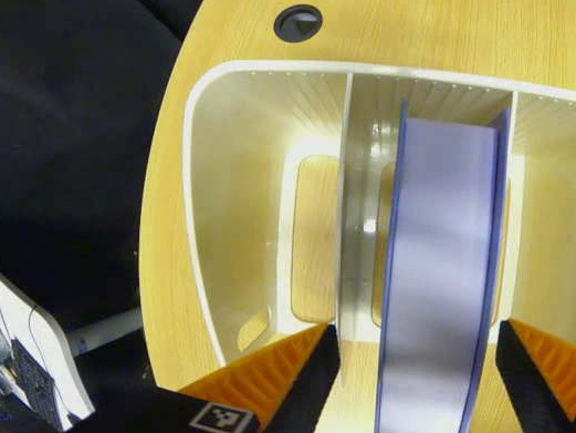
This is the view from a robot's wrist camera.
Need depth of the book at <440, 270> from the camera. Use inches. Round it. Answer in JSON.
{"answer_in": 4}
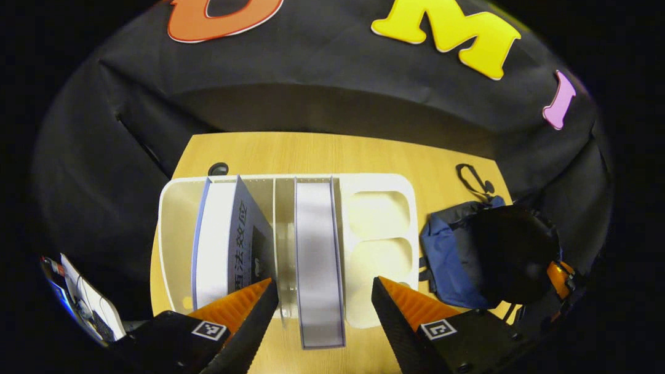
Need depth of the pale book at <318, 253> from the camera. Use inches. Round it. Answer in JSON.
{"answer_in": 6}
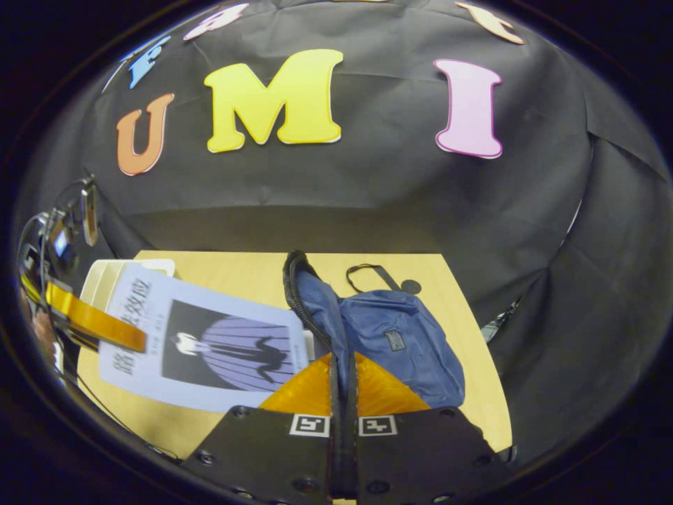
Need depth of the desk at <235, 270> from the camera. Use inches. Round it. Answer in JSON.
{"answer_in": 26}
